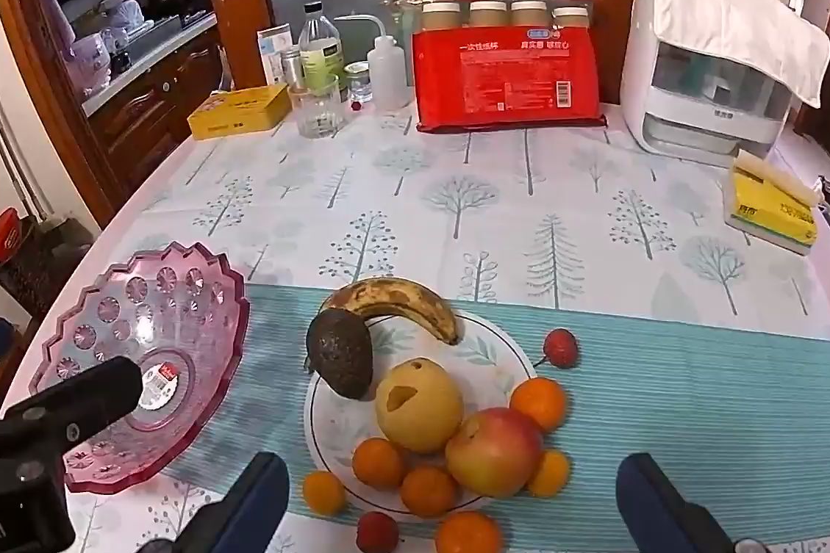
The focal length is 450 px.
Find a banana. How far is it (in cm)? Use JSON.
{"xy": [375, 295], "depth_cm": 41.7}
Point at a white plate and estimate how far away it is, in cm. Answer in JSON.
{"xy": [485, 361], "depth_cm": 40.4}
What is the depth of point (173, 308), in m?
0.422
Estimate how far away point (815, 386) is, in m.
0.369
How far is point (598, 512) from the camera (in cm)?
32.0
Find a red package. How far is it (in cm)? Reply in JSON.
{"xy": [485, 76], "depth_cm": 57.4}
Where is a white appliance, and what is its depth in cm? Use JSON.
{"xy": [717, 56], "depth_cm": 42.3}
